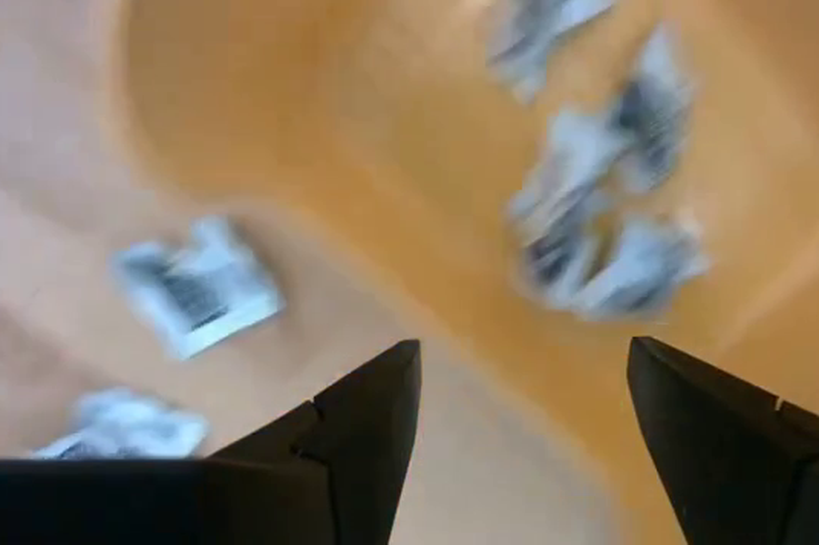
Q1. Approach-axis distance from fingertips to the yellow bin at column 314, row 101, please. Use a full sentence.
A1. The along-axis distance from the fingertips to the yellow bin at column 314, row 101 works out to 8.1cm.

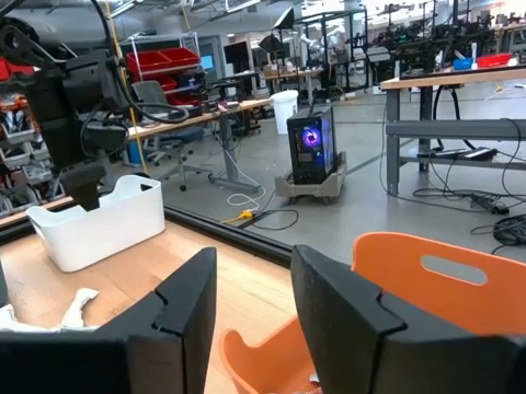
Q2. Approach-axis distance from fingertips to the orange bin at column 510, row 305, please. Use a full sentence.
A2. The along-axis distance from the fingertips to the orange bin at column 510, row 305 works out to 10.7cm.

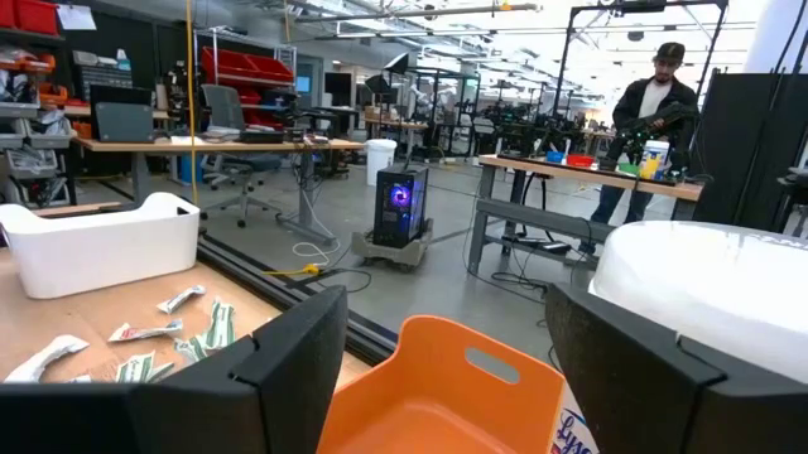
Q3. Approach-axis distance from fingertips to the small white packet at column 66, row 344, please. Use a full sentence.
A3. The along-axis distance from the fingertips to the small white packet at column 66, row 344 works out to 21.0cm.

